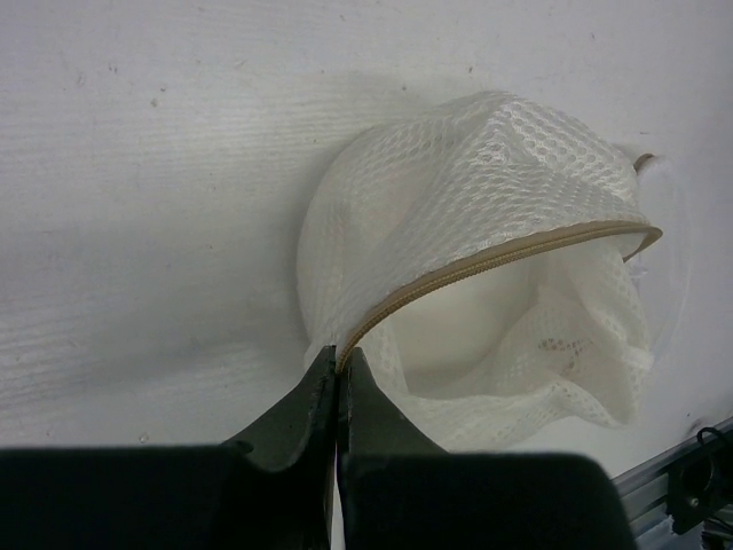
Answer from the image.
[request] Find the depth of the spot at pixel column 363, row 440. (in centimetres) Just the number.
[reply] 7.5
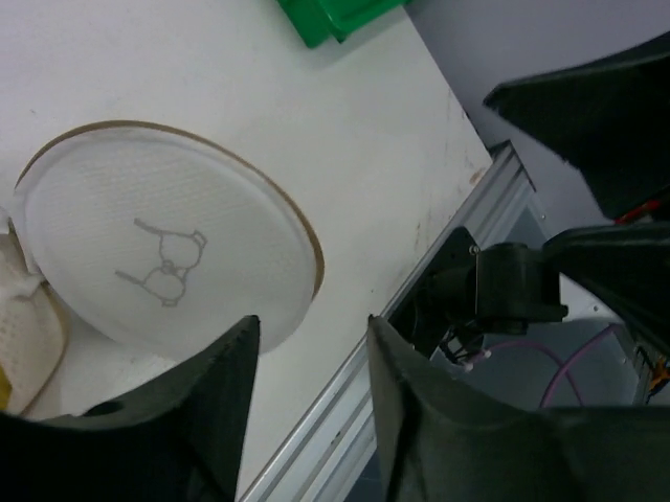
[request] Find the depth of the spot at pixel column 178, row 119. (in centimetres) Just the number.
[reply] 35.5
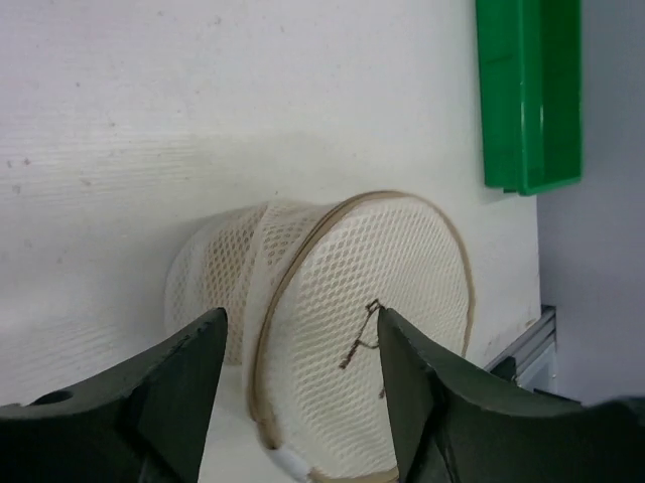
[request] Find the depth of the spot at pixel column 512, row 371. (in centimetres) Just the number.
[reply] 62.5
